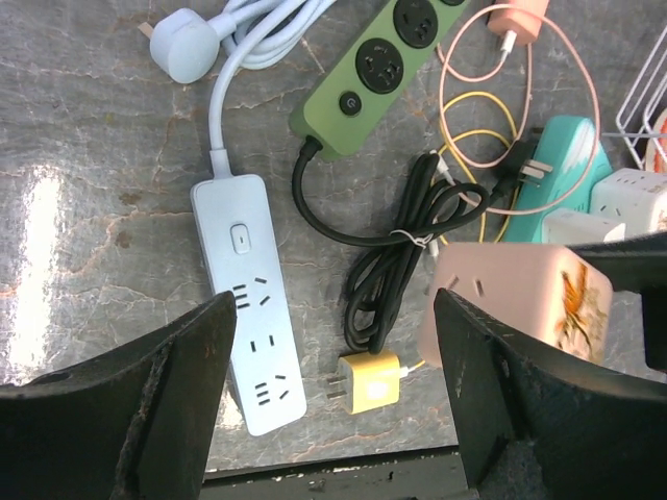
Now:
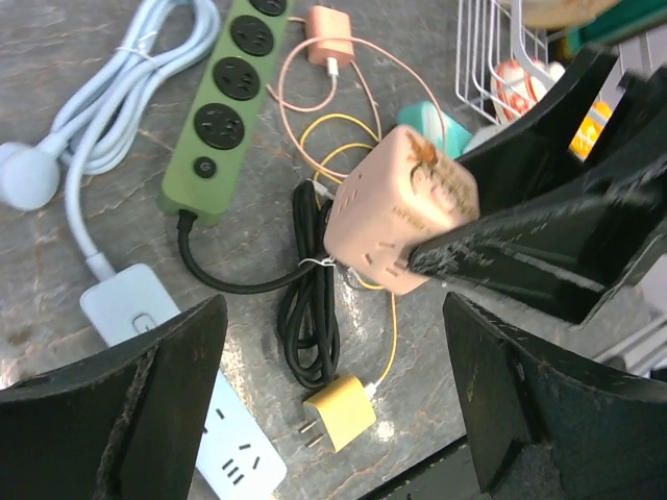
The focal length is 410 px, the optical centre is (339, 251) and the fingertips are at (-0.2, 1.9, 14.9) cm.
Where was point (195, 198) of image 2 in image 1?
[329, 130]
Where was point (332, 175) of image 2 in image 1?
[458, 155]
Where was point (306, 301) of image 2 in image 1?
[384, 270]
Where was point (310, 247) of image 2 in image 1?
[409, 220]
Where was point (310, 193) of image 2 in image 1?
[432, 169]
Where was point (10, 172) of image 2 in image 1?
[180, 41]
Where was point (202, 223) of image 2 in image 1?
[322, 156]
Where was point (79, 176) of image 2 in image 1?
[236, 67]
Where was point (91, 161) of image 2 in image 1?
[250, 55]
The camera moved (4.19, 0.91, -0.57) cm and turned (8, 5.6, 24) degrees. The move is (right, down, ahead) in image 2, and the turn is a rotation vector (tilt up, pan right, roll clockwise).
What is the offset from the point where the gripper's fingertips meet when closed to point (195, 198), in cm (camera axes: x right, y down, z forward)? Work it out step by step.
Same point in image 1: (329, 130)
Lens distortion: small
Corrected for the turn = (329, 130) rotated by (-8, -5.6, -24) degrees = (255, 210)
Disparity in x = 255 - 195 = 60 px
Pixels from centre = 255 - 339 = -84 px
Depth = (focal length * move right - pixels from centre * move ahead) / disparity = (410 * 4.19 - (-84) * (-0.57)) / 60 = (1717.9 - 47.88) / 60 = 1670.02 / 60 = 27.8 cm
Right of the camera = (x - centre x) * depth / focal length = (195 - 339) * 27.8 / 410 = -9.8 cm
Down from the camera = (y - centre y) * depth / focal length = (198 - 251) * 27.8 / 410 = -3.6 cm
Offset = (right, down, depth) - fingertips = (-9.8, -3.6, 27.8) - (-0.2, 1.9, 14.9) = (-9.6, -5.5, 12.9) cm
Between the fingers? no
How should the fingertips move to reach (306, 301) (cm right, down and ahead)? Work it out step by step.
Same point in image 1: (384, 270)
Lens distortion: small
Corrected for the turn = (384, 270) rotated by (-8, -5.6, -24) degrees = (361, 314)
Disparity in x = 361 - 306 = 55 px
Pixels from centre = 361 - 339 = 22 px
Depth = (focal length * move right - pixels from centre * move ahead) / disparity = (410 * 4.19 - 22 * (-0.57)) / 55 = (1717.9 - (-12.54)) / 55 = 1730.44 / 55 = 31.5 cm
Right of the camera = (x - centre x) * depth / focal length = (306 - 339) * 31.5 / 410 = -2.5 cm
Down from the camera = (y - centre y) * depth / focal length = (301 - 251) * 31.5 / 410 = 3.8 cm
Offset = (right, down, depth) - fingertips = (-2.5, 3.8, 31.5) - (-0.2, 1.9, 14.9) = (-2.3, 1.9, 16.6) cm
Between the fingers? no
